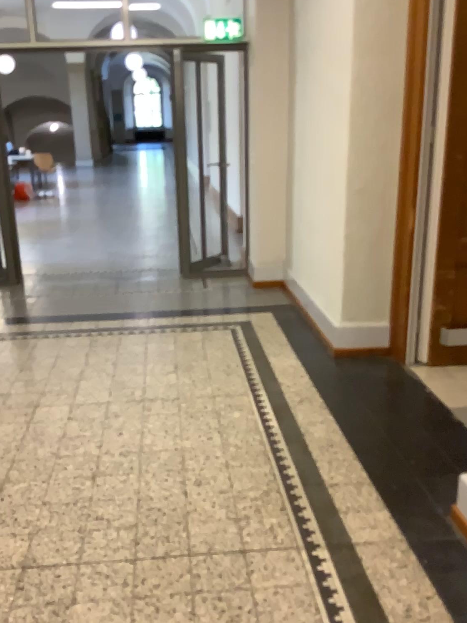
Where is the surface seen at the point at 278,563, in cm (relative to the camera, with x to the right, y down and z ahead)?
(16, 90, 234)

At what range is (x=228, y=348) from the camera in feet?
14.7

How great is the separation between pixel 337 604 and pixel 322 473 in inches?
32.3

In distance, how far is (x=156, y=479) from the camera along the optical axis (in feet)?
9.49

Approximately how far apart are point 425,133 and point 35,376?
9.02 ft

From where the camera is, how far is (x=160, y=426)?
3390mm

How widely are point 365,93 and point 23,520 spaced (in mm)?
2970

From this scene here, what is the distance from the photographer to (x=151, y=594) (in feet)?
7.17

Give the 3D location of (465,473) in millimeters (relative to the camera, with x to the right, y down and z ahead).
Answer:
(958, 669, 2737)

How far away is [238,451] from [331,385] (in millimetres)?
946

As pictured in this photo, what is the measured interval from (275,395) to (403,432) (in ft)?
2.53

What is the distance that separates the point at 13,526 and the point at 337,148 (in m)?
2.85

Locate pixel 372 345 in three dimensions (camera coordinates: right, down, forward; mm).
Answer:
(901, 222, 4297)

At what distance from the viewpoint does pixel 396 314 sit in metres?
4.14

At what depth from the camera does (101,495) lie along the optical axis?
278 cm

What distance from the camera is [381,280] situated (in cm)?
419

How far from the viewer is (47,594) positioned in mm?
2189

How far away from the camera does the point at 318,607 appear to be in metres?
2.13
